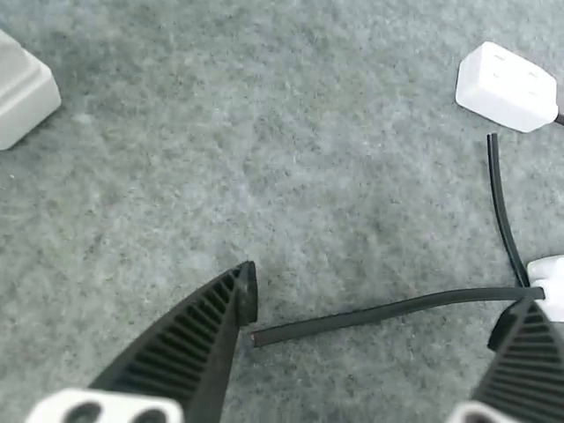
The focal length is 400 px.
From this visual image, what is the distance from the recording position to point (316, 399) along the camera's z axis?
14.5 centimetres

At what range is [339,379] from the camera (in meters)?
0.149

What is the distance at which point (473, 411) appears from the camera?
72 millimetres

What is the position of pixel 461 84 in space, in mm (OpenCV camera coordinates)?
(88, -66, 205)

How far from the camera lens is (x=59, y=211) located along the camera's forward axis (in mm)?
139

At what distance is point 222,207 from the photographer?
155mm

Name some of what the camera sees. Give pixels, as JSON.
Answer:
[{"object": "black cord", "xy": [388, 308]}]

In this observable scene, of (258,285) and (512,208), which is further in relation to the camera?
(512,208)

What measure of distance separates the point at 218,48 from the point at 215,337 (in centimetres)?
12.8

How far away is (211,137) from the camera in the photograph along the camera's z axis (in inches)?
6.37

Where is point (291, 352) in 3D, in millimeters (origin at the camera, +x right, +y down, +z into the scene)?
(1, 52, 147)

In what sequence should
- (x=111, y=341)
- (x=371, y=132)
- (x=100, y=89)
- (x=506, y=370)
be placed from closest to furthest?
(x=506, y=370)
(x=111, y=341)
(x=100, y=89)
(x=371, y=132)

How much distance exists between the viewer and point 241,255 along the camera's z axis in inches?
5.97

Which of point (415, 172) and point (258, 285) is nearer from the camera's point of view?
point (258, 285)

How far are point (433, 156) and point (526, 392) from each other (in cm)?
12.8

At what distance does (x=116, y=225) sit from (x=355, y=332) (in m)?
0.099

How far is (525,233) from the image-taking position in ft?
0.641

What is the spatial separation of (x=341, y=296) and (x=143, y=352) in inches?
3.49
